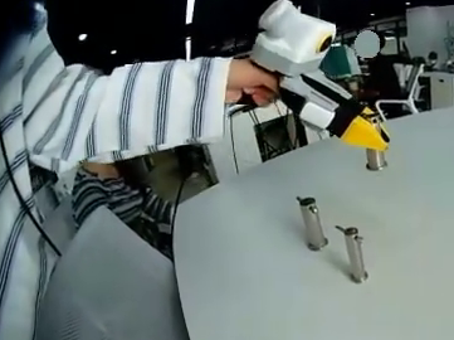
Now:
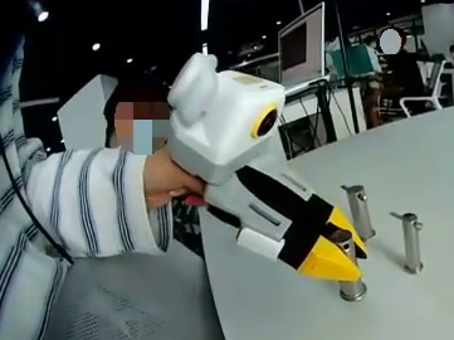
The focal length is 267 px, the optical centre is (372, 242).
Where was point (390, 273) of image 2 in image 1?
[335, 282]
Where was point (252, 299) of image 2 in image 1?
[213, 302]
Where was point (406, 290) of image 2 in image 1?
[350, 298]
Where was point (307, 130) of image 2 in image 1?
[282, 129]
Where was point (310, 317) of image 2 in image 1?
[262, 321]
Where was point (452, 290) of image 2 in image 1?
[392, 299]
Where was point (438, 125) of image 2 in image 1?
[408, 132]
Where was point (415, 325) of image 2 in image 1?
[355, 331]
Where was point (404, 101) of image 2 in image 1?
[380, 104]
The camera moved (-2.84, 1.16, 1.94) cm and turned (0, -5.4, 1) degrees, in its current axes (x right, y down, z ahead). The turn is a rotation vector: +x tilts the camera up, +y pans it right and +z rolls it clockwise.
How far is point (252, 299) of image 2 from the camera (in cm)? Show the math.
Same point in image 1: (213, 302)
Lens distortion: too large to triangulate
Depth: about 27.0 cm
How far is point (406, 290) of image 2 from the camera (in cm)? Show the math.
Same point in image 1: (350, 298)
Lens distortion: small
Without the rotation = (350, 298) rotated by (0, 5.4, -1) degrees = (376, 298)
Shift in x = 376 - 406 = -30 px
Pixels from centre = 376 - 372 = 4 px
Depth = (focal length * move right - pixels from centre * move ahead) / shift = (267 * (-2.84) - 4 * 1.94) / (-30) = (-758.28 - 7.76) / (-30) = -766.04 / (-30) = 25.5 cm
